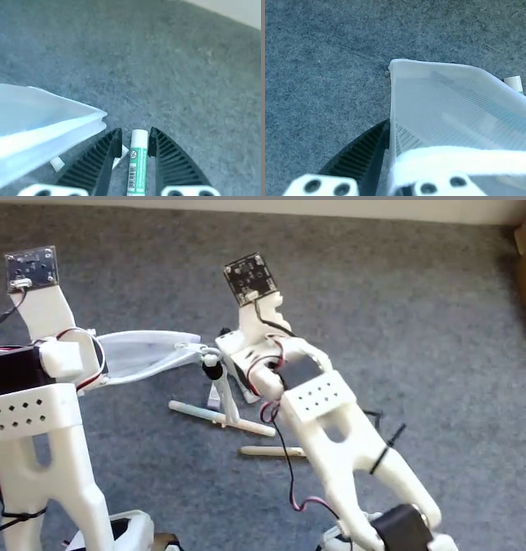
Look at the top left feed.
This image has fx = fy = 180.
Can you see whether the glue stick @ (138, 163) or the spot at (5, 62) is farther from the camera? The spot at (5, 62)
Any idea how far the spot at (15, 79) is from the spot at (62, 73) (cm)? Approximately 6.8 cm
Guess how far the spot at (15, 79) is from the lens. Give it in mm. Approximately 273 mm
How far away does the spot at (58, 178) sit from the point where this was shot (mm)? Approximately 81 mm
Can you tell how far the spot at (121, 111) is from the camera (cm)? Approximately 25.3 cm
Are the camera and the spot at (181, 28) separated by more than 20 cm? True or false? True
